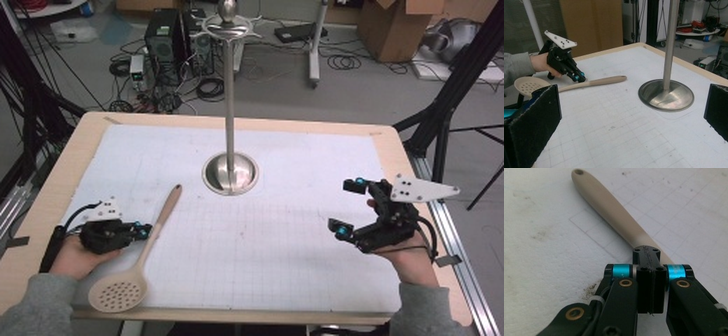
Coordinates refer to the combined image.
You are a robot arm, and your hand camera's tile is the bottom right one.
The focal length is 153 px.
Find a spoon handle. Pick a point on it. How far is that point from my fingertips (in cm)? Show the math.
Where the fingertips would meet: at (642, 262), depth ≈ 11.4 cm
Spoon handle: at (615, 210), depth ≈ 13.4 cm
Forward = object depth − fingertip depth = 13.4 − 11.4 = 2.0 cm
Right of the fingertips ≈ -2.3 cm
Down from the fingertips ≈ -4.4 cm
Straight-line distance = √(forward² + right² + down²) = √(2.0² + (-2.3)² + (-4.4)²) = 5.4 cm
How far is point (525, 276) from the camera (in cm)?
11.0
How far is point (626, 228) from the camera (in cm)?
11.7
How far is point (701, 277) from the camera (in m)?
0.123
